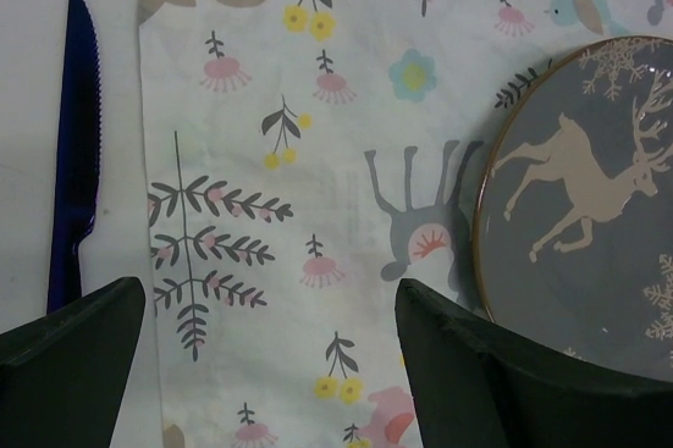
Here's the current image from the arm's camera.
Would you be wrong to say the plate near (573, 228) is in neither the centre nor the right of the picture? Yes
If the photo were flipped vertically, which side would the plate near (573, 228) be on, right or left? Right
